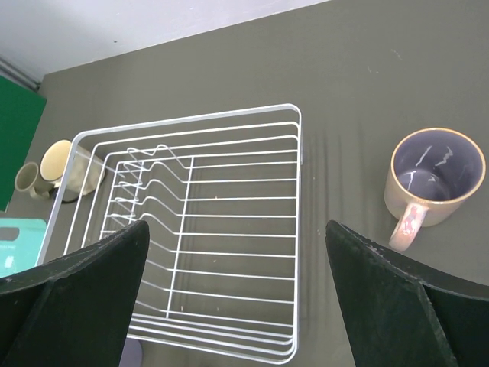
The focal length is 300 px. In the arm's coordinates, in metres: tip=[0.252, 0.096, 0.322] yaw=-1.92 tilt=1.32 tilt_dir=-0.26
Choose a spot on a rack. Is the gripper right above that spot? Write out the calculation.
Rack: pixel (211, 179)
Where the gripper would land: (315, 287)
Offset right in the picture ≈ -0.163 m
Offset up in the picture ≈ 0.187 m
Picture right, in the arm's axes = (cos(yaw), sin(yaw)) = (cos(-1.92), sin(-1.92)) = (-0.342, -0.940)
Picture up, in the arm's axes = (-sin(yaw), cos(yaw)) = (0.940, -0.342)
Move = offset right · picture right + offset up · picture up = -0.163 · (-0.342, -0.940) + 0.187 · (0.940, -0.342) = (0.232, 0.089) m
New position = tip + move = (0.252, 0.096) + (0.232, 0.089) = (0.484, 0.185) m
Length of the move = √(0.232² + 0.089²) = 0.248 m
Lined up (within 0.02 m)? 0.248 ≥ 0.02, so no
